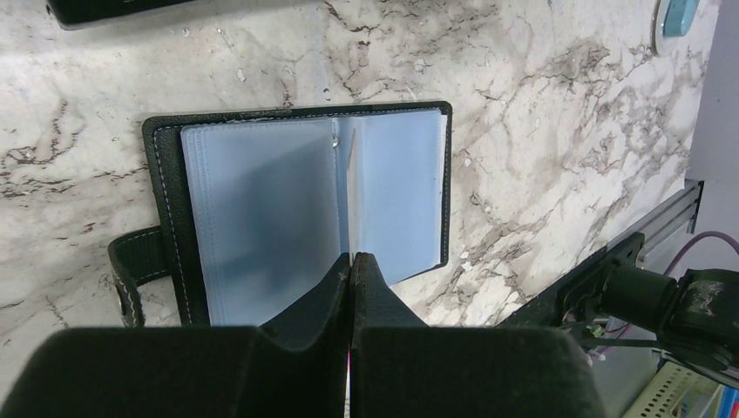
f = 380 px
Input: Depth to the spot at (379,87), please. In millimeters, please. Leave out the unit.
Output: 194
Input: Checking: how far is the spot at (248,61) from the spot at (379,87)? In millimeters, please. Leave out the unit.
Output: 68
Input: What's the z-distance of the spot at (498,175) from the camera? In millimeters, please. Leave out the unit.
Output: 274
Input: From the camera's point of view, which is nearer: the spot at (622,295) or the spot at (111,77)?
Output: spot at (111,77)
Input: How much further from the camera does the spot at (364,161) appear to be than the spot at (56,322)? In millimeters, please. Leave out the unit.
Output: 54
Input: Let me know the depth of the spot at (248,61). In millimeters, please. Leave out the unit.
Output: 153
